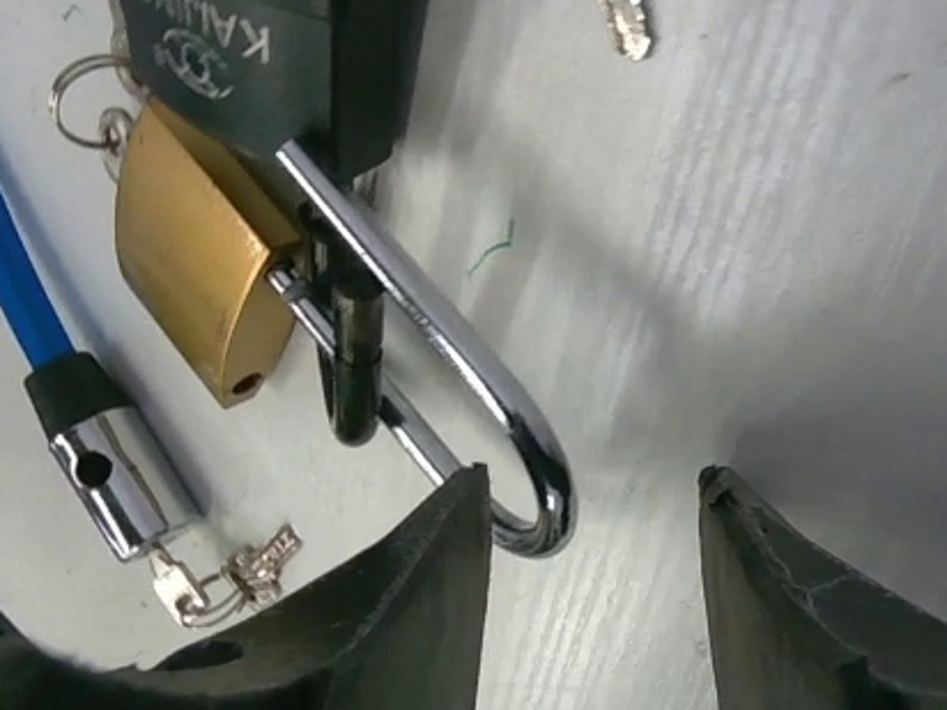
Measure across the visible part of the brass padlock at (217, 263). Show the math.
Actual size ≈ 5.3 cm
Edge pixels: (126, 147), (283, 348)
Size in pixels = √((283 - 126)² + (348 - 147)²) = 255 px
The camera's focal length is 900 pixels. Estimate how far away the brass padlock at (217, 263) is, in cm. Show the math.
Depth = focal length × actual size / size in pixels = 900 × 5.3 / 255 = 18.7 cm
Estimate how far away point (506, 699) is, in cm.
21.0
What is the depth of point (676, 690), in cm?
17.6
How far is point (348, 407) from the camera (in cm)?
16.7
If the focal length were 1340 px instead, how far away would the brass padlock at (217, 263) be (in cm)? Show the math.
Depth = focal length × actual size / size in pixels = 1340 × 5.3 / 255 = 27.9 cm
